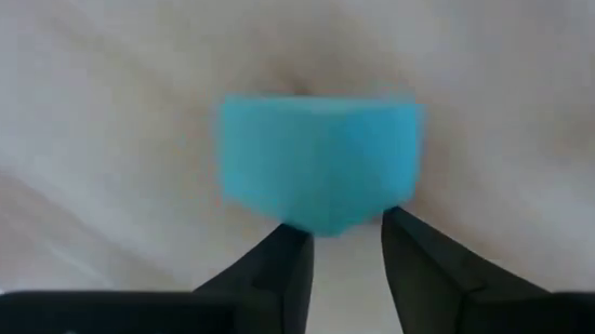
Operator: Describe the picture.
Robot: A blurry view shows a bright cyan, block-like object on a pale beige surface, with two black gripper fingers reaching in from the bottom.
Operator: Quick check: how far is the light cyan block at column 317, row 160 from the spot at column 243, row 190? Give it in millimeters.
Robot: 23
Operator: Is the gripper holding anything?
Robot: It doesn't appear to be gripping anything, as its fingers are apart with a cyan object just beyond their tips.
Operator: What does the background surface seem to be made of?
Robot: It looks like pale wood, though the photo is too blurry to be certain.
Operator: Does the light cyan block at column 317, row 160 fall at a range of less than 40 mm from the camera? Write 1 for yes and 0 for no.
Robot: 0
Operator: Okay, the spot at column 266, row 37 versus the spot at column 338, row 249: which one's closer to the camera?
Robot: spot at column 266, row 37
